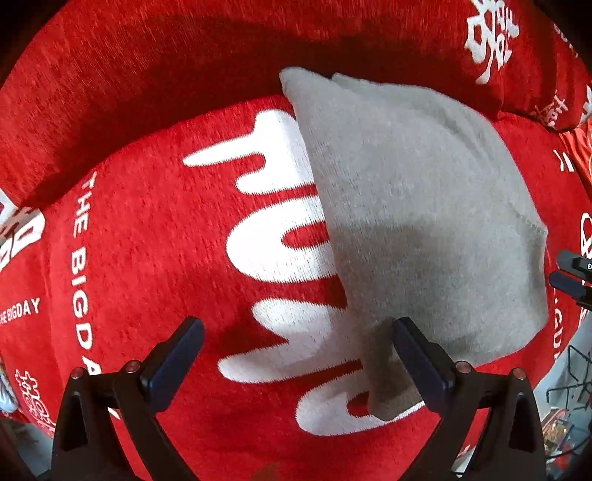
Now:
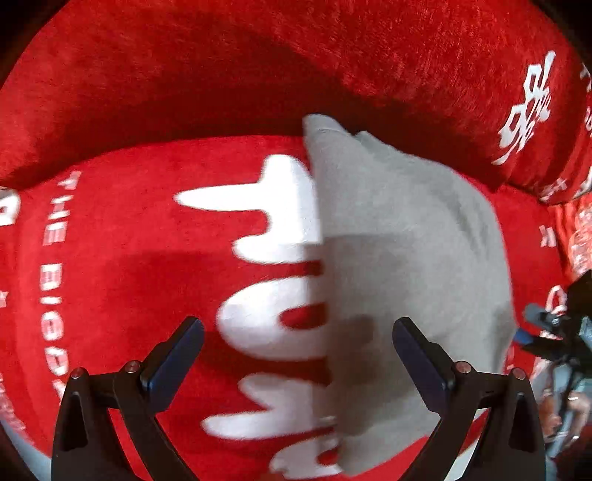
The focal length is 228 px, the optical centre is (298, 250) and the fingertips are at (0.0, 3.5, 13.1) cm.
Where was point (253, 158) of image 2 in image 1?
[243, 116]
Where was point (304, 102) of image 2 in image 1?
[272, 61]
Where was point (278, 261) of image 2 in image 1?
[276, 189]
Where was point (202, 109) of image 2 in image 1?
[190, 87]
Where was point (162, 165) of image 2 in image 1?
[166, 142]
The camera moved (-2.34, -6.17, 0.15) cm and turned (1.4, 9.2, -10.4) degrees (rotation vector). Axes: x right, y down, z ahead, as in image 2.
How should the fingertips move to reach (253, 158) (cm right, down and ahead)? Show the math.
Match in image 1: (243, 116)
Lens distortion: too large to triangulate
Estimated depth ≈ 20.3 cm
Right of the camera ≈ -4.3 cm
Down from the camera ≈ -8.8 cm
Offset = (right, down, depth) - fingertips = (-4.3, -8.8, 20.3) - (0.0, 3.5, 13.1) = (-4.3, -12.3, 7.2) cm
If I closed now, would that point be between the fingertips? no
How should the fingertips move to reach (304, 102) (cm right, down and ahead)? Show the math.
Match in image 1: (272, 61)
Lens distortion: too large to triangulate
Estimated depth ≈ 16.5 cm
Right of the camera ≈ 0.5 cm
Down from the camera ≈ -12.7 cm
Offset = (right, down, depth) - fingertips = (0.5, -12.7, 16.5) - (0.0, 3.5, 13.1) = (0.5, -16.2, 3.4) cm
If I closed now, would that point be between the fingertips? no
